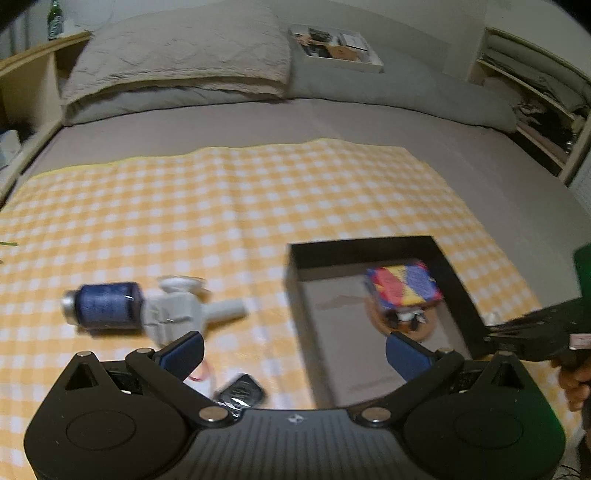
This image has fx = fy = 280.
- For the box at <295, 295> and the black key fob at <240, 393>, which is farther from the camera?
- Looks like the box.
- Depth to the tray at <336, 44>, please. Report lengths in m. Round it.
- 0.78 m from the camera.
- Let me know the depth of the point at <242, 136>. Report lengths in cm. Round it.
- Its depth is about 59 cm.
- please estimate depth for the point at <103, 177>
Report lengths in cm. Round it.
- The point at <103, 177> sits about 42 cm away.
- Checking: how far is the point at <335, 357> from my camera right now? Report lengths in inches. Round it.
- The point at <335, 357> sits about 11 in away.
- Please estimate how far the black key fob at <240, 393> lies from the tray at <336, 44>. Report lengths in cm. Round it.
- Straight line: 114 cm.
